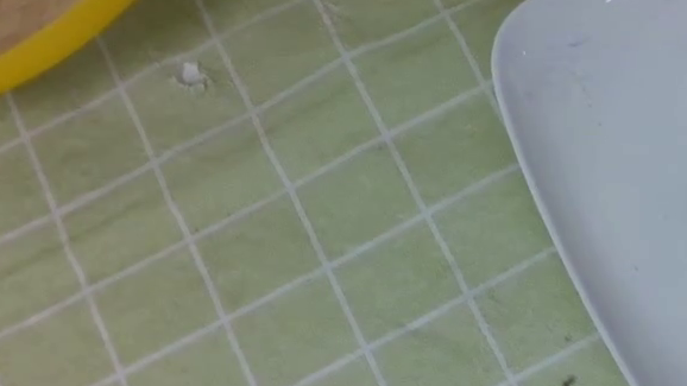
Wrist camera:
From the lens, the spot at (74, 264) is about 0.483 m away.
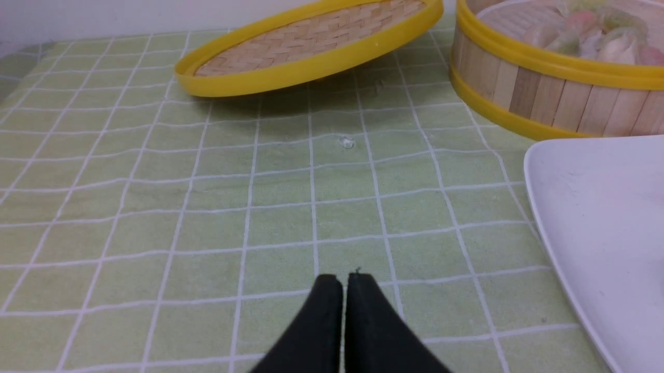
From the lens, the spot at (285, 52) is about 0.506 m away.
